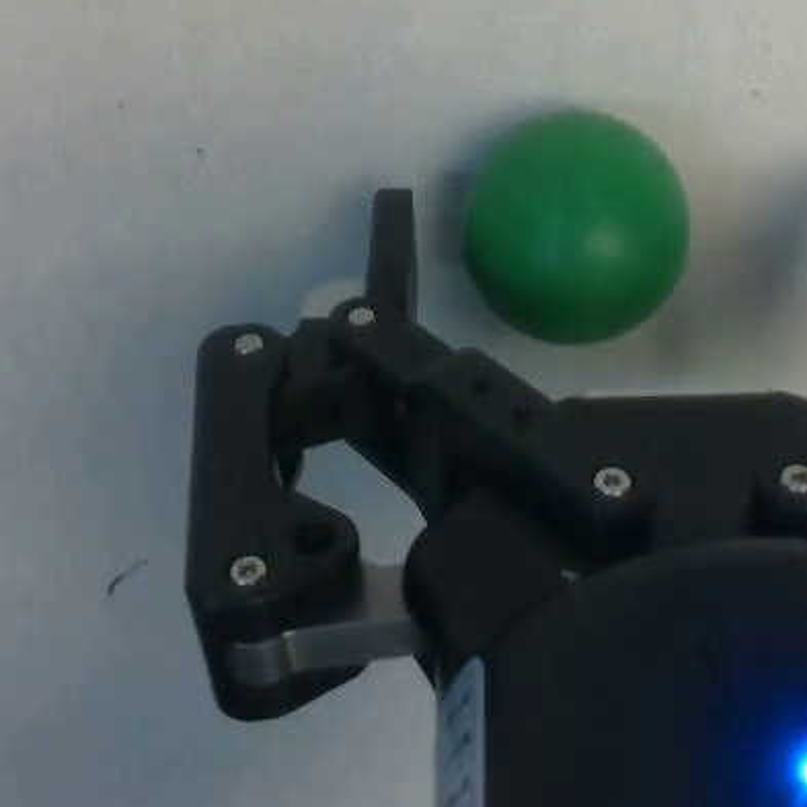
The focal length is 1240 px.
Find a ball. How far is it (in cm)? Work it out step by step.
Position in the image: (578, 226)
Opposite edges: (575, 109), (575, 343)
Size in the image = 343 - 109 = 234 px
Actual size ≈ 4.3 cm
Distance = focal length · actual size / size in the image = 1240 · 4.3 / 234 = 22.8 cm
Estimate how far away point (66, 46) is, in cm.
23.3
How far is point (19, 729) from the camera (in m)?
0.35
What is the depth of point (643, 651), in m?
0.11
